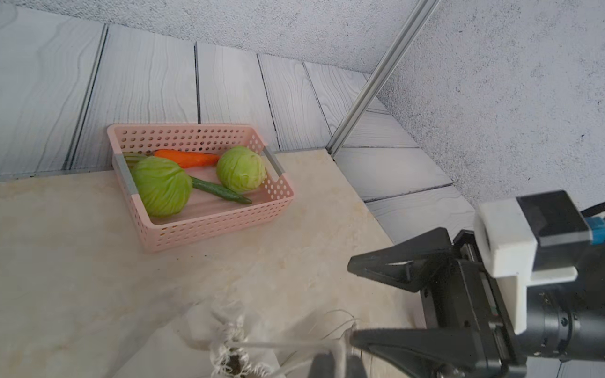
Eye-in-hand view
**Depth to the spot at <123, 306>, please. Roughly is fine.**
18 inches

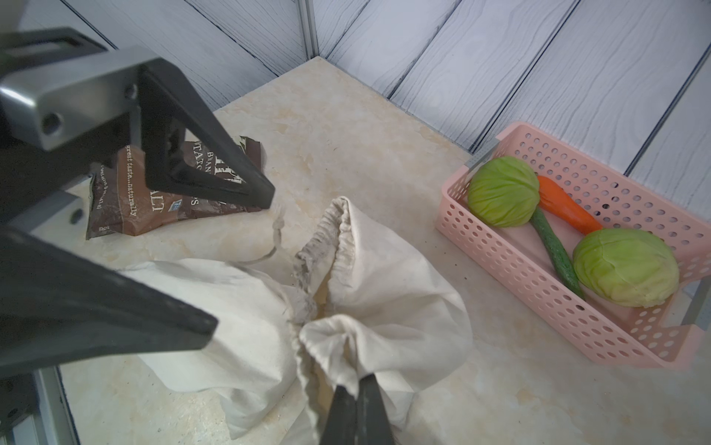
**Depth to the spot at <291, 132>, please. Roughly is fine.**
20 inches

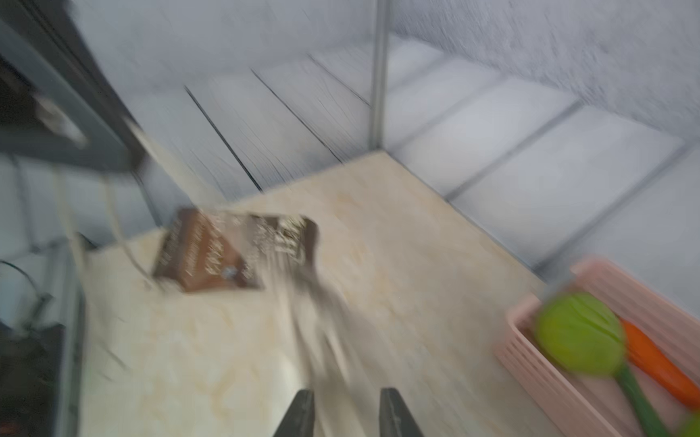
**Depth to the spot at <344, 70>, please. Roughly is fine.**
31 inches

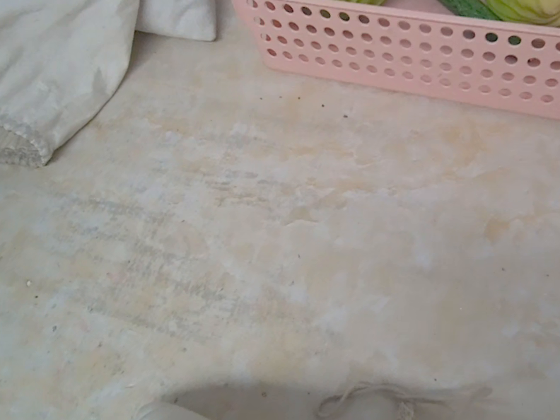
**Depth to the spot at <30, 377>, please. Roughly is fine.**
13 inches

